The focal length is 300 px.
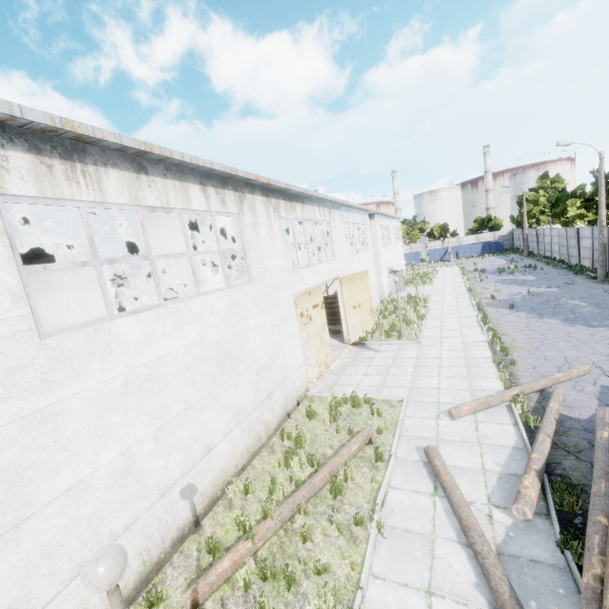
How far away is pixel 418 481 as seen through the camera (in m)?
6.98

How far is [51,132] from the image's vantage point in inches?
186

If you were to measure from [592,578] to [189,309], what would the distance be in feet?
26.1

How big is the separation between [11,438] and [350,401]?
8800 millimetres

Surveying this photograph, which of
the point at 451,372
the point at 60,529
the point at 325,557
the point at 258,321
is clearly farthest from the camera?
the point at 451,372

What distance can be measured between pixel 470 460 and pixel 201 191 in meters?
9.37

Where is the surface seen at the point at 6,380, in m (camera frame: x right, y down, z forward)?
(-4.01, 1.02, 4.10)

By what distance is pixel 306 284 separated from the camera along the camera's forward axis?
42.4 ft

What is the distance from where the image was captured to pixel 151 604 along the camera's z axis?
17.1 feet

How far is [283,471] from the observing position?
7668 millimetres

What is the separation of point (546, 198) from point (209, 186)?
52246mm

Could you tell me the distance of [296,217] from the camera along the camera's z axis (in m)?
12.5

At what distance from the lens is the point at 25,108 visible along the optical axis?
4.19m

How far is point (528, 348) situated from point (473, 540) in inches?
414

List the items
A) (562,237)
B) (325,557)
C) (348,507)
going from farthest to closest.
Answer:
(562,237)
(348,507)
(325,557)

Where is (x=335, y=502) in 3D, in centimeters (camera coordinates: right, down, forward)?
(66, 422, 647)

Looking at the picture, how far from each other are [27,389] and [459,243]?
6744 cm

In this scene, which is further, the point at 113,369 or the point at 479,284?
the point at 479,284

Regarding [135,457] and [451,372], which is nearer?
[135,457]

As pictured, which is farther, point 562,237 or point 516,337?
point 562,237

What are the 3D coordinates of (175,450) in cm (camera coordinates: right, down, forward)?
(-271, 307, 641)

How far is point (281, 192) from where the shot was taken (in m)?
11.5

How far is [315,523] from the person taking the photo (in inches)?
250
